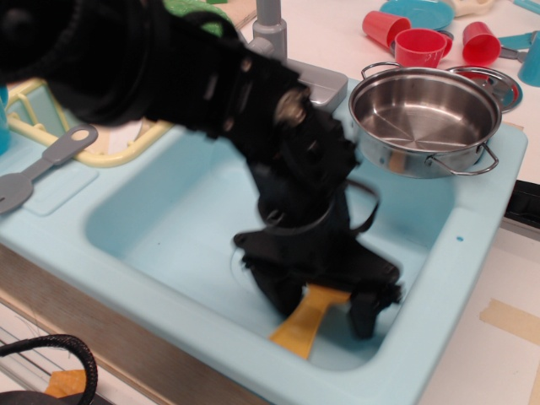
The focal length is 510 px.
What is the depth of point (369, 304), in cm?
29.0
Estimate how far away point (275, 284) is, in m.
0.328
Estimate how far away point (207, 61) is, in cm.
17.5
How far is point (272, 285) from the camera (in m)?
0.325
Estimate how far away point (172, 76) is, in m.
0.166
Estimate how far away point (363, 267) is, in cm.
28.6
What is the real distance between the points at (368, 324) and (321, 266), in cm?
5.2
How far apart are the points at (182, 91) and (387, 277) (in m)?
0.161
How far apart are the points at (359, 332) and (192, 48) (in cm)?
22.0
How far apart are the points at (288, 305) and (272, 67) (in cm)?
20.2
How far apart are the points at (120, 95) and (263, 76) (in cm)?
6.1
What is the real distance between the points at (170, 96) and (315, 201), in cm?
11.4
